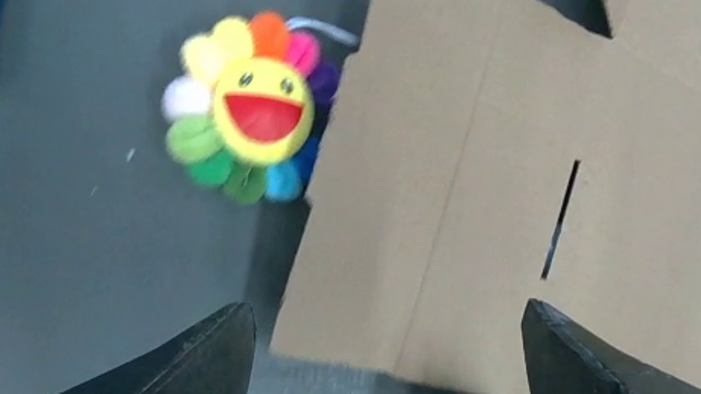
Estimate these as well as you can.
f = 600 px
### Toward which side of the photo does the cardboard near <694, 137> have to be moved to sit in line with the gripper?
left

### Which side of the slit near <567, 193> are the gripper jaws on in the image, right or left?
left

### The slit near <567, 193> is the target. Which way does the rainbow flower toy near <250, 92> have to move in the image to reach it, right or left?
right

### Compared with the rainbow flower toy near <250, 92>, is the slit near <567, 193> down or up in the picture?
down

